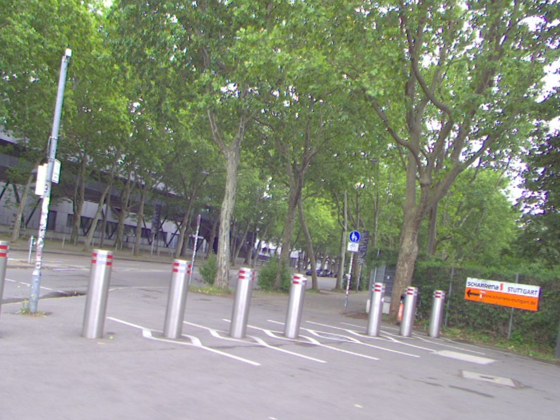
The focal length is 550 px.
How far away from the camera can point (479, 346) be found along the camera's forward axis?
15.3 m

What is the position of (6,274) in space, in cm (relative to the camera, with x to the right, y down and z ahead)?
(-375, 85, 733)

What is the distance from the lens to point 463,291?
61.8 ft

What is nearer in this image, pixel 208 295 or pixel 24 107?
pixel 208 295

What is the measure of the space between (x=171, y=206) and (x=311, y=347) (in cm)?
5657

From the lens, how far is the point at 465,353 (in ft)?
41.7

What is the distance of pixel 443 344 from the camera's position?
14.0 m

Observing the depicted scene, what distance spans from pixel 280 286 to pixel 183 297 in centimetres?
1939

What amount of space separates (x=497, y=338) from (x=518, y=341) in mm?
913

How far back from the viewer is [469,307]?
18589 millimetres

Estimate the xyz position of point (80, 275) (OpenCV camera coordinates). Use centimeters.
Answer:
(-785, 247, 2117)

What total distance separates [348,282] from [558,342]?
111 ft

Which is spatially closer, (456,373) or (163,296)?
(456,373)

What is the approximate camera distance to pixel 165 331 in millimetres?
9729

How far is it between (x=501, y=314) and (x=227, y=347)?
11.5 meters

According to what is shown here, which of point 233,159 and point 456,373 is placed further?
point 233,159

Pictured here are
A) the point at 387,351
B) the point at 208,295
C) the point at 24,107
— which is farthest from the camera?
the point at 24,107

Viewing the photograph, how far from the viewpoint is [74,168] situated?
169 feet

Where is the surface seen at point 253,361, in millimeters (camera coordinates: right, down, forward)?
(-407, 2175, 8071)

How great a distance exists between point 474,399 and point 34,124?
27733mm

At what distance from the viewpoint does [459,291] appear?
19.1 meters

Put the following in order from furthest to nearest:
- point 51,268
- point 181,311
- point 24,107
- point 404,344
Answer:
point 24,107, point 51,268, point 404,344, point 181,311

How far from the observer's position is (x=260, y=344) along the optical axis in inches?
391
